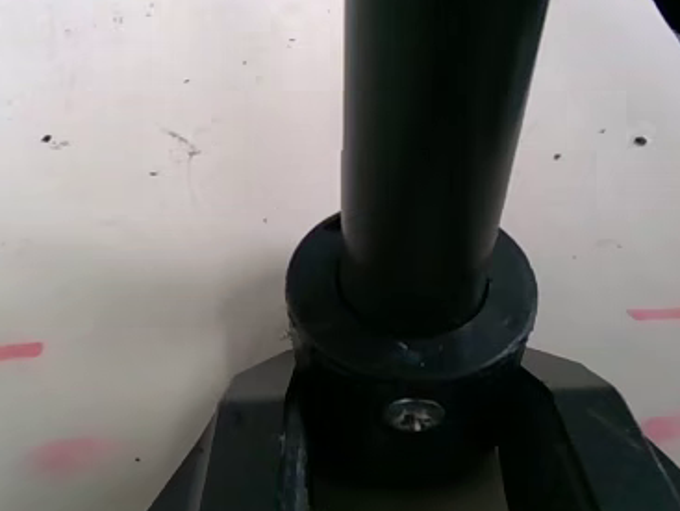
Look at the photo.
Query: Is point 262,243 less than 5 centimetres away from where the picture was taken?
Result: No.
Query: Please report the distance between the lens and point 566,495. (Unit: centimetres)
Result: Approximately 6.7 centimetres.
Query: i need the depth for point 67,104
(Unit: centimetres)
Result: Roughly 14.7 centimetres from the viewpoint.
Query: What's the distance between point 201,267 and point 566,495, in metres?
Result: I get 0.071 metres.
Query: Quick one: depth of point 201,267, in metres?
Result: Roughly 0.119 metres from the viewpoint.
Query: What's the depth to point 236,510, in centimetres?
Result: Its depth is about 6.3 centimetres.
